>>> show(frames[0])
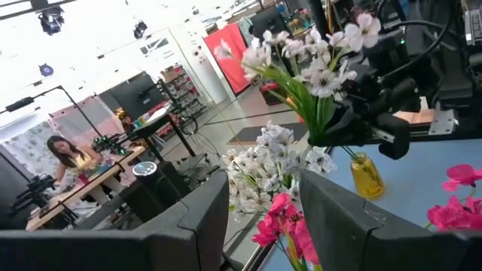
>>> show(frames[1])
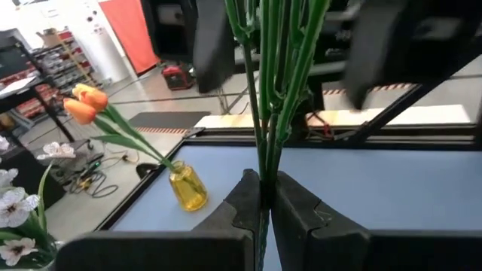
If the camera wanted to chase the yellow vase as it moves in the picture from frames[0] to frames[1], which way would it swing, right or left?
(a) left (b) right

(a) left

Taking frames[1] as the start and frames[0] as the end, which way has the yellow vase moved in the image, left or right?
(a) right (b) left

(a) right

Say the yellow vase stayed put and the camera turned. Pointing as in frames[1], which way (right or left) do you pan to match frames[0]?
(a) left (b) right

(a) left

